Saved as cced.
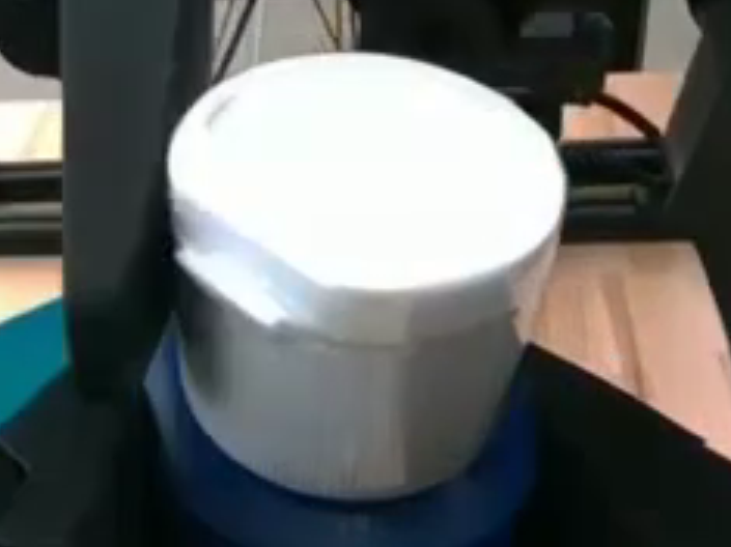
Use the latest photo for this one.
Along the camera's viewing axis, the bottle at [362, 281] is 0.06 metres out.
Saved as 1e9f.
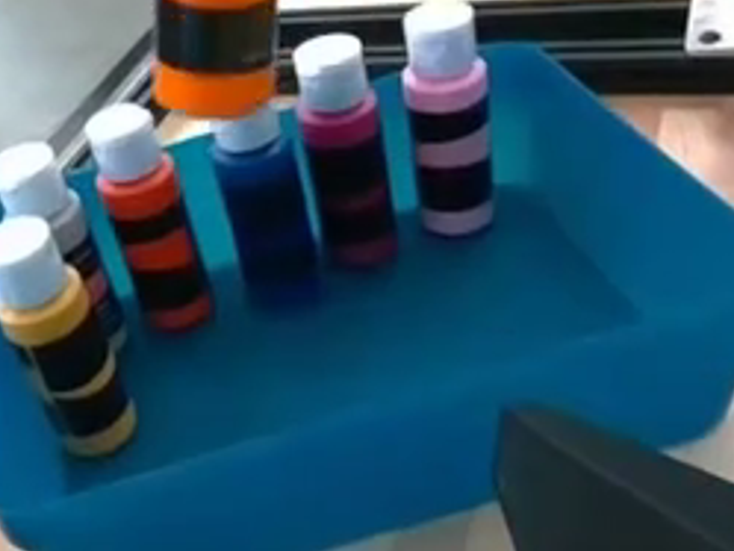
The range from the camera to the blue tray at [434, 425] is 0.30 metres.
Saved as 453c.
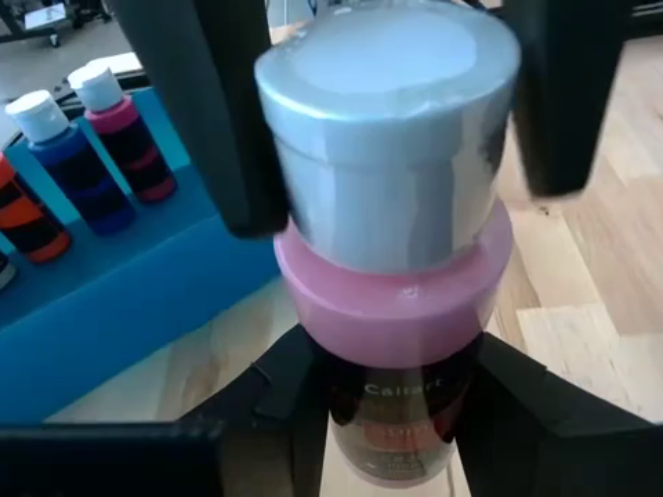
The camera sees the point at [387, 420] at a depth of 0.07 metres.
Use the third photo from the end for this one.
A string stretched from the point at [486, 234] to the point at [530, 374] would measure 0.03 metres.
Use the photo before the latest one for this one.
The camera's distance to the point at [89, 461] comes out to 0.37 metres.
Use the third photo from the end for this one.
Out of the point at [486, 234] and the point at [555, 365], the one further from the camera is the point at [555, 365].
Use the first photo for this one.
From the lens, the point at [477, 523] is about 0.08 metres away.
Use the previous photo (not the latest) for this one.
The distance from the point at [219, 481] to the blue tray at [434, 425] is 0.07 metres.
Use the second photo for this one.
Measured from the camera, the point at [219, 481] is 0.28 metres away.
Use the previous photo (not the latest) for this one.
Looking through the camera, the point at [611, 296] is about 0.41 metres away.
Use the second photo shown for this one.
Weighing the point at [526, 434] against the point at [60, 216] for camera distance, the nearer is the point at [526, 434].
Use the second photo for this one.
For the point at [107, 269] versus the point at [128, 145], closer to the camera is the point at [128, 145].
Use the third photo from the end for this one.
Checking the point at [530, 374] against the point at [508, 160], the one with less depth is the point at [508, 160].
